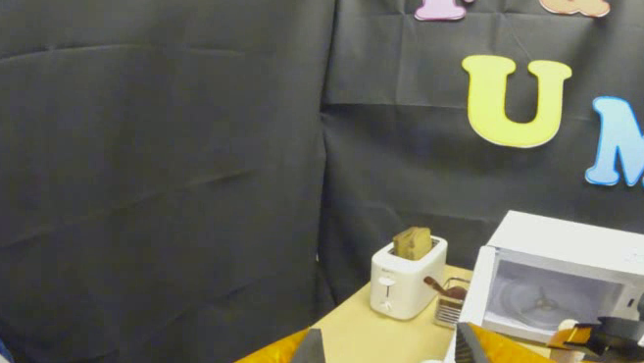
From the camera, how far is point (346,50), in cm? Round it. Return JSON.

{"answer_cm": 110}

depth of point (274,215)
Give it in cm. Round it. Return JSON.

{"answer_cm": 100}

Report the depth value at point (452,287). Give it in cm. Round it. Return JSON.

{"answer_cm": 64}

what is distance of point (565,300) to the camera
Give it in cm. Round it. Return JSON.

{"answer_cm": 51}

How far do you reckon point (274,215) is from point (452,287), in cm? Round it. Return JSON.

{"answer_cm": 60}

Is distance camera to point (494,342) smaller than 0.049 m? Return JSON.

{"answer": false}

